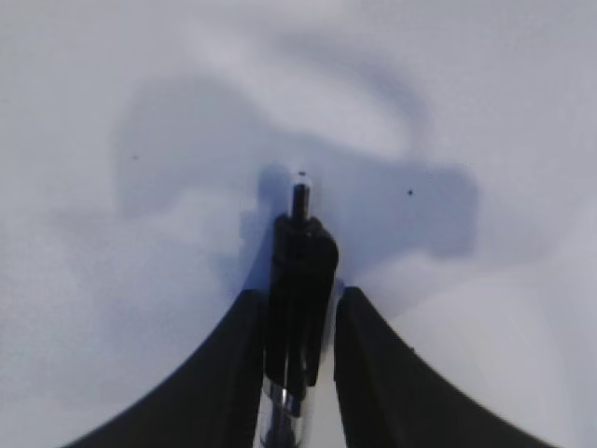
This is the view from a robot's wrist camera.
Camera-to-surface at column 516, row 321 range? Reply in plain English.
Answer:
12.8 cm from the camera.
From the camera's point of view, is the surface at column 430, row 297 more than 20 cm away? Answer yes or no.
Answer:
no
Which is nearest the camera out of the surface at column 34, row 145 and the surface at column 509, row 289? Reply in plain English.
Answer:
Should be the surface at column 34, row 145.
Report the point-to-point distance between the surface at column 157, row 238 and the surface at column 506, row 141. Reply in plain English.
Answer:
It's about 8.5 cm.
